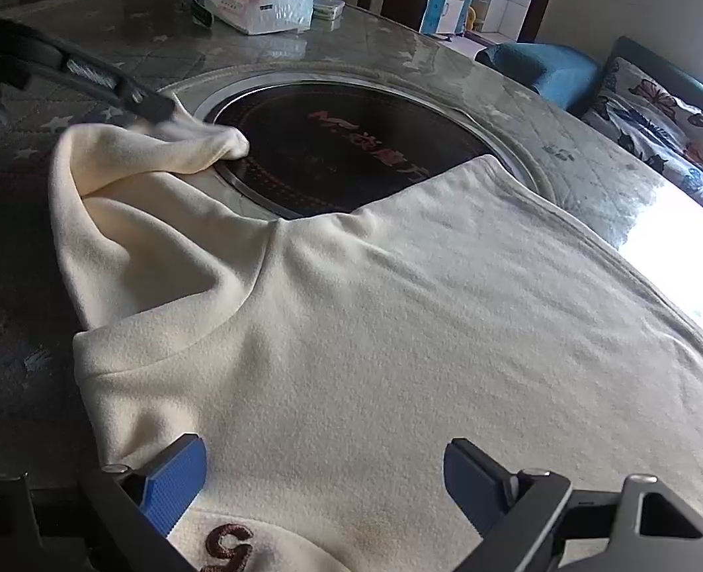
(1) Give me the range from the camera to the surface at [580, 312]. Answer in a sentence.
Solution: From where the picture was taken, the surface at [580, 312] is about 25.5 centimetres away.
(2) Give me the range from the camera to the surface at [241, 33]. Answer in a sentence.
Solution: From where the picture was taken, the surface at [241, 33] is about 49.8 centimetres away.
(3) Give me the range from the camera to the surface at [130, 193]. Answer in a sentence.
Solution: From where the picture was taken, the surface at [130, 193] is about 23.8 centimetres away.
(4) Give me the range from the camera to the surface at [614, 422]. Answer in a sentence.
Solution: From where the picture was taken, the surface at [614, 422] is about 20.3 centimetres away.
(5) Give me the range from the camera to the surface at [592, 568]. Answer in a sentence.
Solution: From where the picture was taken, the surface at [592, 568] is about 5.4 centimetres away.
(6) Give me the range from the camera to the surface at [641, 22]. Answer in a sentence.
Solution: From where the picture was taken, the surface at [641, 22] is about 155.2 centimetres away.
